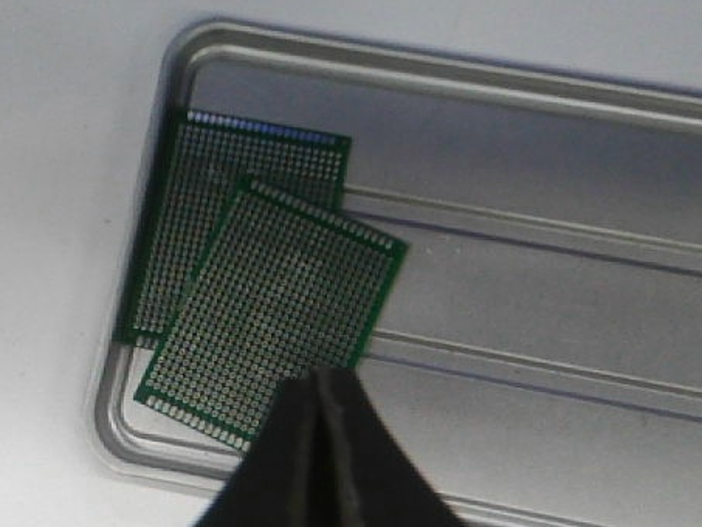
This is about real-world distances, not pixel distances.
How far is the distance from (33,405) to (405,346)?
0.12 meters

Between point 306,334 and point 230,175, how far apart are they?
0.06m

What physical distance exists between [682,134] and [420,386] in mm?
119

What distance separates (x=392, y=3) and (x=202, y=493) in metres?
0.17

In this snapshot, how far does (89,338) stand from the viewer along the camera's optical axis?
0.817ft

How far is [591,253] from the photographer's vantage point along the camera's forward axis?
0.25m

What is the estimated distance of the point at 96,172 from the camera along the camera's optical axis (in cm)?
25.6

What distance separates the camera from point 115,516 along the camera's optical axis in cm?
24.1

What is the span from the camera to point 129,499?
242 mm

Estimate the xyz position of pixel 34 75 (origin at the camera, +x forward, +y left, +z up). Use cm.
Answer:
(25.9, 11.0, 6.6)

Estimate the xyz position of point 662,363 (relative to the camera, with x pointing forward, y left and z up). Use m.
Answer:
(0.249, -0.097, -0.031)

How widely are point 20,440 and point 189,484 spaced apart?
0.186ft

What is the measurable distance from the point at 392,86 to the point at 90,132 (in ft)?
0.34

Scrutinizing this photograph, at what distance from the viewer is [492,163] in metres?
0.26

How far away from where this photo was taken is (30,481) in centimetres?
24.2

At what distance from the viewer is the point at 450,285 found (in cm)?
25.1

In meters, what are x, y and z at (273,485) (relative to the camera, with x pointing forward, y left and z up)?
(0.083, 0.008, -0.024)

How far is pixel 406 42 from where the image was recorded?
0.860 feet
